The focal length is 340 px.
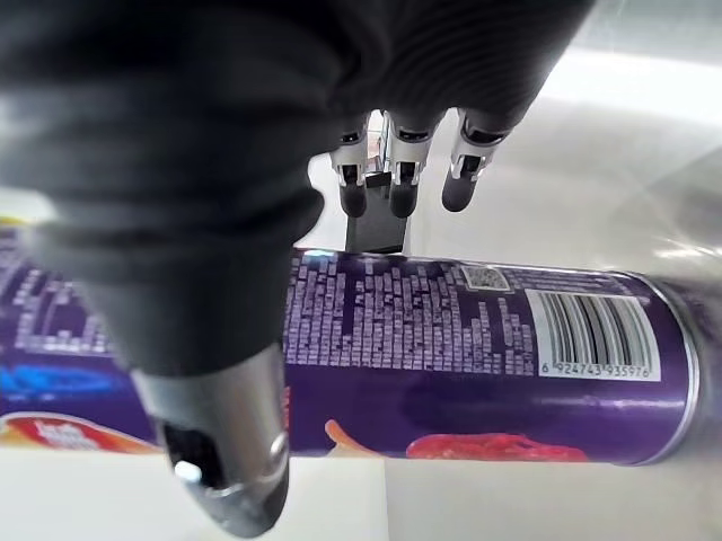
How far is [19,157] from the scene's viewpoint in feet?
0.13

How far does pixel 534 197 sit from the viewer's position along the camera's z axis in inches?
6.58

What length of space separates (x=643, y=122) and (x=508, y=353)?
9.9 centimetres

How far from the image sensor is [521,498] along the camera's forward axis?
6.35 inches

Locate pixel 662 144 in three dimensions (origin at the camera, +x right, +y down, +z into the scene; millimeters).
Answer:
(103, -46, 112)

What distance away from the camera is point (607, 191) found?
13.1cm

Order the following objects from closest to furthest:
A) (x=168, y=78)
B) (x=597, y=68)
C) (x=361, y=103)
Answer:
(x=168, y=78) → (x=361, y=103) → (x=597, y=68)

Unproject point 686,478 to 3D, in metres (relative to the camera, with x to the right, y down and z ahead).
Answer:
(0.096, 0.056, 0.096)

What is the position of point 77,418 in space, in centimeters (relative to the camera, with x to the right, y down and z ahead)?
(-7.1, 3.5, 8.9)

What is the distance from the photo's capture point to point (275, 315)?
0.202 feet

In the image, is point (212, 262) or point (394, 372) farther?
point (394, 372)

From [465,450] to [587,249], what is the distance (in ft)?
0.32

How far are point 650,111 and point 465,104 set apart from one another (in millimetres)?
92

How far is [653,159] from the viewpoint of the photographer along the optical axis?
0.12 meters

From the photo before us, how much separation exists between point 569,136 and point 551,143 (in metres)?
0.01

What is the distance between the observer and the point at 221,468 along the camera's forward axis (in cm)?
6.5

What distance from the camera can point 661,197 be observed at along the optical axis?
4.40 inches

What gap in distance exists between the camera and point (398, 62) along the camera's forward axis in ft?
0.18

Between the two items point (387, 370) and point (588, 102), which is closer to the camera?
point (387, 370)

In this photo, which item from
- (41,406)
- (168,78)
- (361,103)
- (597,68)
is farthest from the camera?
(597,68)

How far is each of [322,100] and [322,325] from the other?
0.06m

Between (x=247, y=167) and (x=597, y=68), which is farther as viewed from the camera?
(x=597, y=68)

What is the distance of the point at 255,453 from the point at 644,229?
0.456 ft
